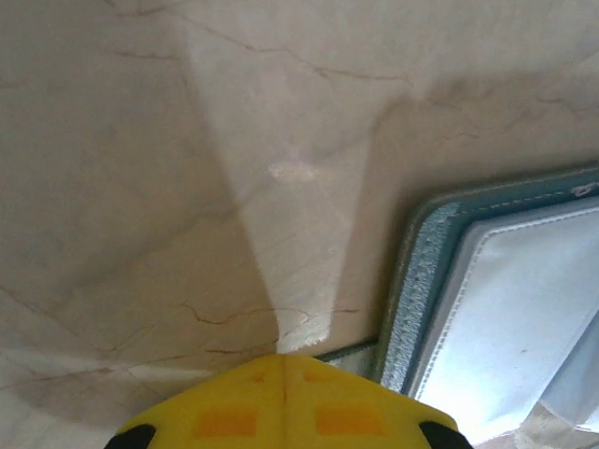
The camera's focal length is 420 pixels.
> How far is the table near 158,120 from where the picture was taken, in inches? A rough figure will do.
2 inches
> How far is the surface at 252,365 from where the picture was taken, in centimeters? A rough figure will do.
8 centimeters
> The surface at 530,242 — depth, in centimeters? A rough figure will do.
9 centimeters
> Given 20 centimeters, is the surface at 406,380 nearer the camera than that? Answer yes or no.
yes
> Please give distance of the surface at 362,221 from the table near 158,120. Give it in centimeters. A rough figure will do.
4 centimeters
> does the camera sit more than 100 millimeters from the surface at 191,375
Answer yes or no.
no
